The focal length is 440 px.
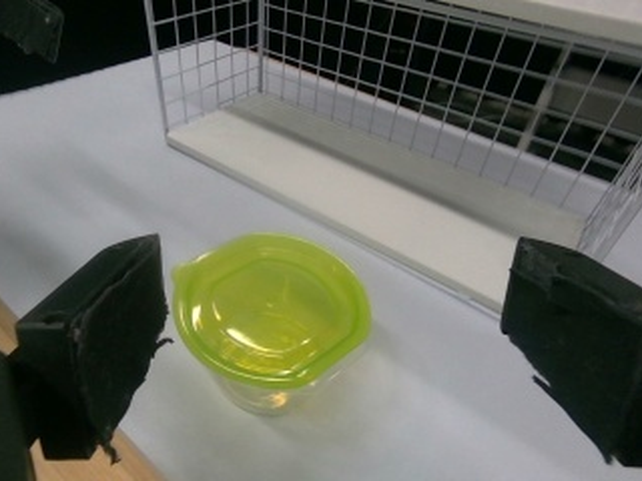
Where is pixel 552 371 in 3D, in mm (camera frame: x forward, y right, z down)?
(83, 42, 24)

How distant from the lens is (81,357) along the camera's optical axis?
6.0cm

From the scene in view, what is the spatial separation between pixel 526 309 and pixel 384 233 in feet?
0.916

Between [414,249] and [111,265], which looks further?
[414,249]

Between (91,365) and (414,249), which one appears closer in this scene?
(91,365)

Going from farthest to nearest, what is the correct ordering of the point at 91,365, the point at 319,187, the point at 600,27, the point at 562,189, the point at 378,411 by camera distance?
the point at 562,189 > the point at 319,187 > the point at 378,411 > the point at 600,27 > the point at 91,365

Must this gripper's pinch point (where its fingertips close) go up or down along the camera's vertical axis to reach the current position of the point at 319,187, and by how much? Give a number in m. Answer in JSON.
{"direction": "up", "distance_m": 0.056}

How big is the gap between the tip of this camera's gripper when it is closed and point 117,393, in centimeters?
5.8

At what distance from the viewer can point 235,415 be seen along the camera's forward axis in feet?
0.822

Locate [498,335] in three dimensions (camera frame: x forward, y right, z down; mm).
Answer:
(316, 124, 67)

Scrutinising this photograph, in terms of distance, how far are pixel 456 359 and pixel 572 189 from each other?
0.265 meters

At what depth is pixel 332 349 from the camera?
0.720 ft

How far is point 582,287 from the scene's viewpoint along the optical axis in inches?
2.93

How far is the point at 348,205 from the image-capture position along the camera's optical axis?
0.391m

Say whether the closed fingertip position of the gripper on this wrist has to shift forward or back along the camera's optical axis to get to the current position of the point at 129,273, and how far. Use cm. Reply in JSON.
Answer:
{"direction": "back", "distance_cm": 3.9}

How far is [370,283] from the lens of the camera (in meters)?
0.341

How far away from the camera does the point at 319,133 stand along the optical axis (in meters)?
0.481

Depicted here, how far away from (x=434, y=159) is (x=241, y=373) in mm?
334

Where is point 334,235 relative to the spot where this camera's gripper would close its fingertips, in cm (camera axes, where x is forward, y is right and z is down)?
(26.6, 1.0, -1.1)

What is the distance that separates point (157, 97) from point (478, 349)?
47.3 centimetres

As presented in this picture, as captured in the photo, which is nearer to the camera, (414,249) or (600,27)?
(600,27)

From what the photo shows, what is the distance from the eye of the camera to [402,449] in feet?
0.812

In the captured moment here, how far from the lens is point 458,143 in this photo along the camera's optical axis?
1.688 ft

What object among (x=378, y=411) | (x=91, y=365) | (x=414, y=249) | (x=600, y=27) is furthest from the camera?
(x=414, y=249)

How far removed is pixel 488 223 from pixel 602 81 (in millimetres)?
184

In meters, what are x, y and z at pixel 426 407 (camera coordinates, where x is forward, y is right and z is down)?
(0.269, 0.063, 0.101)

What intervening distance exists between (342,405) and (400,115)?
0.400m
